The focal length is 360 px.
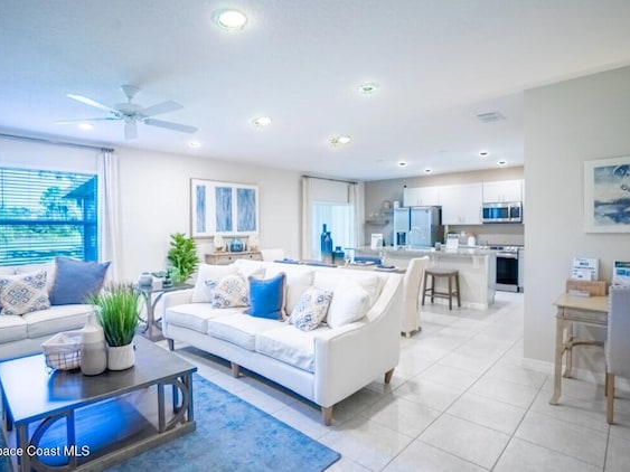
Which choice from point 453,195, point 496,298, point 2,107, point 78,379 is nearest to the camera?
point 78,379

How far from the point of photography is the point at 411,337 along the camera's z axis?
431 cm

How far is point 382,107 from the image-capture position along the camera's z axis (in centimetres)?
373

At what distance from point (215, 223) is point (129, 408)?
420 centimetres

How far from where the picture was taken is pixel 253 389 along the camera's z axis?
9.58 ft

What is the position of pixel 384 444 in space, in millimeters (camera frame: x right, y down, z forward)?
(420, 1274, 2206)

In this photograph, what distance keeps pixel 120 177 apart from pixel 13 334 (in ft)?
9.08

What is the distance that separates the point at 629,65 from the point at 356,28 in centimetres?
224

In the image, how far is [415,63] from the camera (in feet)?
8.87

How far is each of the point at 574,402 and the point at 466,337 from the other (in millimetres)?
1575

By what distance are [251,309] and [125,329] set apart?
1320 millimetres

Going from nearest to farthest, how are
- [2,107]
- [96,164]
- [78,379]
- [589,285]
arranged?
1. [78,379]
2. [589,285]
3. [2,107]
4. [96,164]

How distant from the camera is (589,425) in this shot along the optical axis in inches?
96.0

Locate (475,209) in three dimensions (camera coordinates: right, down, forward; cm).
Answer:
(347, -57, 795)

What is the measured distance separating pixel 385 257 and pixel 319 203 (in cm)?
275

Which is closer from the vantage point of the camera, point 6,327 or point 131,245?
point 6,327

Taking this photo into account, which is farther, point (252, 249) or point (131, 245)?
point (252, 249)

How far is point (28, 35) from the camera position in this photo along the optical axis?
2187 mm

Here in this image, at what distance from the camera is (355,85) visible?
3.12 metres

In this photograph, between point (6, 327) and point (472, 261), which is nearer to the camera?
point (6, 327)

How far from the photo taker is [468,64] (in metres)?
2.76

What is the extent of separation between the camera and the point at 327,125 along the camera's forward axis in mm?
4389

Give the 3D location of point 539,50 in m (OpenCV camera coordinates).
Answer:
(1.57, -1.29, 2.57)
